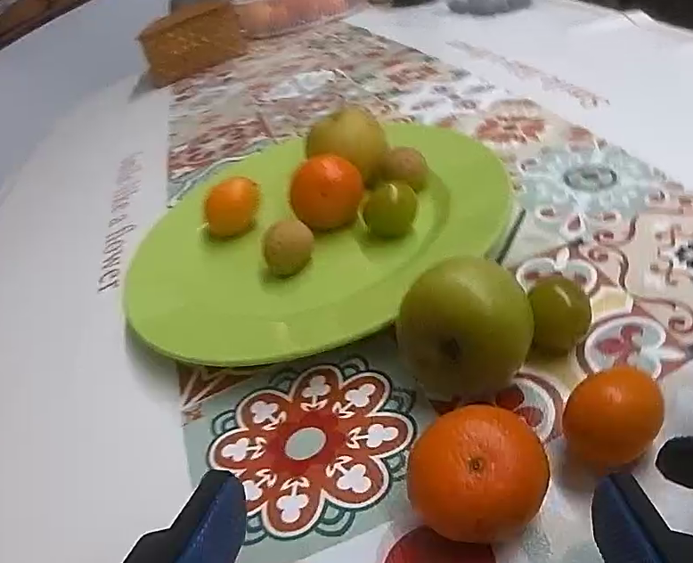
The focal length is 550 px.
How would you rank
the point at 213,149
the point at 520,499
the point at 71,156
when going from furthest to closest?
the point at 71,156 > the point at 213,149 > the point at 520,499

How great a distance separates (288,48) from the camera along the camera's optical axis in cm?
75.7

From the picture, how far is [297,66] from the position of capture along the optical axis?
65.6cm

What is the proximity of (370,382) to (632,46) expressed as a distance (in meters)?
0.484

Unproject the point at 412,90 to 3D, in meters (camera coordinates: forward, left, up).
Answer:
(0.473, -0.056, 0.174)

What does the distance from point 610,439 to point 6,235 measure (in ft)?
1.928

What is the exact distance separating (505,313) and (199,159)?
37.7 cm

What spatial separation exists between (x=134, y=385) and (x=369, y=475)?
13.8cm

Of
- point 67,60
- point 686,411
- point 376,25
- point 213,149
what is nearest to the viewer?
point 686,411

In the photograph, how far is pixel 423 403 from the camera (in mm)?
201

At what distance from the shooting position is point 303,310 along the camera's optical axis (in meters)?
0.253

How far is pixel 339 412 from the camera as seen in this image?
0.209 m

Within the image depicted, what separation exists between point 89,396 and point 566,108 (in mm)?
373

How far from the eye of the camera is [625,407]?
145 mm

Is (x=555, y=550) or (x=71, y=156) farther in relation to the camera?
(x=71, y=156)

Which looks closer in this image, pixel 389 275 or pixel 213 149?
pixel 389 275

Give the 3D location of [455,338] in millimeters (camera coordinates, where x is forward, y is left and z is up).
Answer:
(174, -35, -18)

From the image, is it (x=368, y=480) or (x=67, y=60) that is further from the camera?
(x=67, y=60)

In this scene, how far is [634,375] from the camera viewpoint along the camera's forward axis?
0.152 m

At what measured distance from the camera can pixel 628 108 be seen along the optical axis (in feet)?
1.179

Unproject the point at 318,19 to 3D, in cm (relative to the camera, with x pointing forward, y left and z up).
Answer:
(85.8, 5.8, 44.6)

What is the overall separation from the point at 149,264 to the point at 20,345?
0.393ft

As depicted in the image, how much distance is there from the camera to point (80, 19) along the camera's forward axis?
1.557 m
